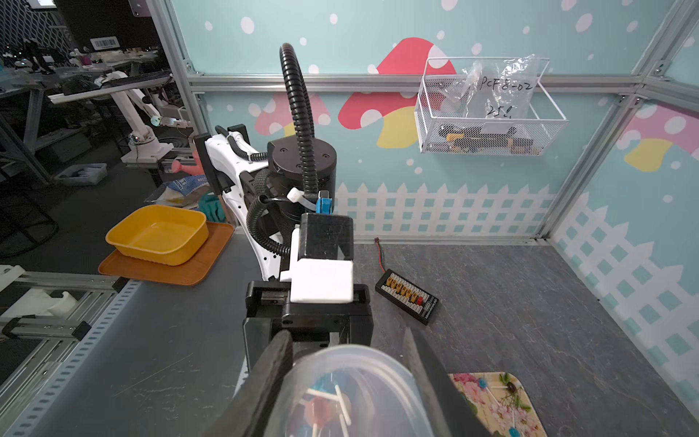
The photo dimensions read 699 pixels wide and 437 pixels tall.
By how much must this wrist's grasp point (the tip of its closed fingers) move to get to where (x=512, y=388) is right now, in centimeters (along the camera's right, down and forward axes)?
(31.8, 26.0, 36.7)

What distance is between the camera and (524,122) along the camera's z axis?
0.46 metres

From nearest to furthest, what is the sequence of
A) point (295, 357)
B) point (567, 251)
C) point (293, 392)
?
point (293, 392) < point (295, 357) < point (567, 251)

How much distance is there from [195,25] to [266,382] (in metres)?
0.68

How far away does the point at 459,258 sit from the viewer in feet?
2.34

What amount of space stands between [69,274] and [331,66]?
33.24 inches

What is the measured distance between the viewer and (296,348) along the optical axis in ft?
0.66

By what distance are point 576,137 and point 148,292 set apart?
1172 mm

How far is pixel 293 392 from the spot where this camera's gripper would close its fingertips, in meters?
0.02

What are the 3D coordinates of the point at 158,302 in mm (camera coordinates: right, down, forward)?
(-458, 209, 605)

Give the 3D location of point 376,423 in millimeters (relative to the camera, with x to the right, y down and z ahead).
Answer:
(10, 61, 76)

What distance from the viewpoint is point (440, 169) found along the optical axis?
70.3 cm

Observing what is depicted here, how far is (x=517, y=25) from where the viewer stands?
1.662 ft

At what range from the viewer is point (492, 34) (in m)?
0.52

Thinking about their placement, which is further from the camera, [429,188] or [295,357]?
[429,188]

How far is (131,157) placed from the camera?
1.08 metres

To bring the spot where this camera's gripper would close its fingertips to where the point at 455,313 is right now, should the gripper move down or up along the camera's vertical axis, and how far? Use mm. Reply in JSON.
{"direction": "down", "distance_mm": 177}

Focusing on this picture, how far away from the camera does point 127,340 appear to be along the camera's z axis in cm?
53.9

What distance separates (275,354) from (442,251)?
0.73 meters

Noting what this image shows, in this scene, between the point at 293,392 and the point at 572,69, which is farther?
the point at 572,69

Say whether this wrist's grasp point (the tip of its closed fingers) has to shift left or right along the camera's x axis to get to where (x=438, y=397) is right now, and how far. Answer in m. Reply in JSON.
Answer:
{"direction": "right", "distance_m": 0.024}

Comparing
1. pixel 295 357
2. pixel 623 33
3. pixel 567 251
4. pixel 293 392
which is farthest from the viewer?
pixel 567 251

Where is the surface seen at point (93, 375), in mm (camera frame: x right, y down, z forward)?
(-501, 306, 489)

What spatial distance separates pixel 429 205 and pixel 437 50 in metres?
0.40

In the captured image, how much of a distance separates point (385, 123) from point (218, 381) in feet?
2.12

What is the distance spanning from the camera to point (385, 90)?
1.837 ft
